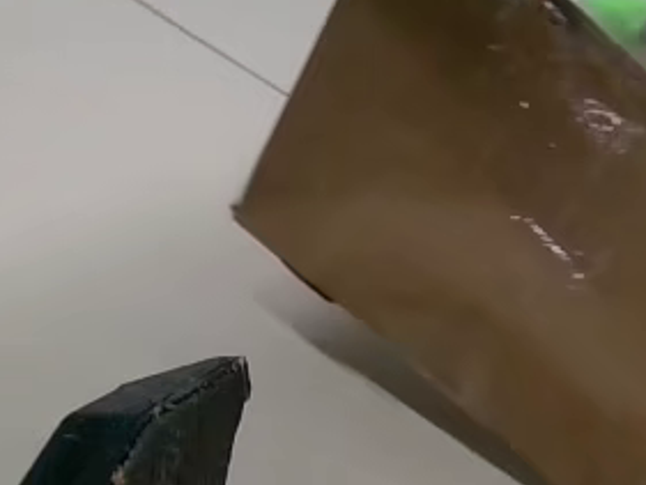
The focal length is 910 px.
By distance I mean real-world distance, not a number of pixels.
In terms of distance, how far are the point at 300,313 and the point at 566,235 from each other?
127 mm

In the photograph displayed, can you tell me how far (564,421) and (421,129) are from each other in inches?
4.24

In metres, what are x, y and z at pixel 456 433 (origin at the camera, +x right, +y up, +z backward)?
(0.048, -0.068, -0.318)

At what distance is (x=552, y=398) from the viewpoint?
0.284 meters

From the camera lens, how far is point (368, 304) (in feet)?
1.030

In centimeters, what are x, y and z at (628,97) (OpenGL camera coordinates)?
(9.4, 4.5, -27.1)

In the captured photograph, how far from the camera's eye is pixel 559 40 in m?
0.282

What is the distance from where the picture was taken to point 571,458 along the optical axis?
28.3 centimetres

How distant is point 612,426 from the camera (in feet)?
0.897

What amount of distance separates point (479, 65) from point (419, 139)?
0.031 m

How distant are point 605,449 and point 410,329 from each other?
7.7 centimetres

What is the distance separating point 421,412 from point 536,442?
0.051 meters

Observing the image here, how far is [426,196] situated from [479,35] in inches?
2.17

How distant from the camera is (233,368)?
0.102 m

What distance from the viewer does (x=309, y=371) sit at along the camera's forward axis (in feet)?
1.127

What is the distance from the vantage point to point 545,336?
28.4 cm

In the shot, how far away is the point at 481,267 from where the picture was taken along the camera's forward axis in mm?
295

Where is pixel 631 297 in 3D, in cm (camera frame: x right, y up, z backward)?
(9.6, -1.7, -27.2)
